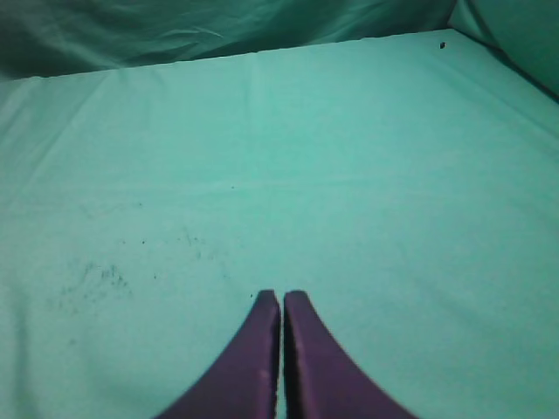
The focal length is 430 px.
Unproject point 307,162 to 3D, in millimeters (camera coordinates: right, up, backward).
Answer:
(24, 30, -407)

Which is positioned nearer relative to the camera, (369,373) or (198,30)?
(369,373)

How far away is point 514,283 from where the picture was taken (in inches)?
10.72

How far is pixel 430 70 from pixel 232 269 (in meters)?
0.373

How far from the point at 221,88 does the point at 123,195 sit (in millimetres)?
227

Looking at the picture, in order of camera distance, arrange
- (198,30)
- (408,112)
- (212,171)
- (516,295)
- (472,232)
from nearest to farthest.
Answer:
(516,295), (472,232), (212,171), (408,112), (198,30)

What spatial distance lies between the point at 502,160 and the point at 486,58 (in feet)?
0.737

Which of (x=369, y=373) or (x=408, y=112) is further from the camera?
(x=408, y=112)

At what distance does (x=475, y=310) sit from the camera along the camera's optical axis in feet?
0.855

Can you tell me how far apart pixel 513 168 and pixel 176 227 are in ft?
0.935

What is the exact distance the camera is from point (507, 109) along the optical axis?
437mm

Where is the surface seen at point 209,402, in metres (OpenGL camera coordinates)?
(-0.011, -0.032, -0.066)

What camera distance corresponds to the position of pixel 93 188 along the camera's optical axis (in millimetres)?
418

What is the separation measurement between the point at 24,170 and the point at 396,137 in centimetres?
39.2

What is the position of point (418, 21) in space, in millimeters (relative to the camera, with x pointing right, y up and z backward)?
(207, 260, -650)

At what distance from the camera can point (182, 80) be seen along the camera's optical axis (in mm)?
607

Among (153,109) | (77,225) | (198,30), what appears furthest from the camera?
(198,30)

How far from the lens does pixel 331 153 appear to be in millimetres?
415

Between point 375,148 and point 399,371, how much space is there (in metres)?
0.226

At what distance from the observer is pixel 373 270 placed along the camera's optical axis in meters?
0.294

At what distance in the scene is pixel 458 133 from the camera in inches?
16.34

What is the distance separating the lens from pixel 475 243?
0.302 meters

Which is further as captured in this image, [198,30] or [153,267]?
[198,30]
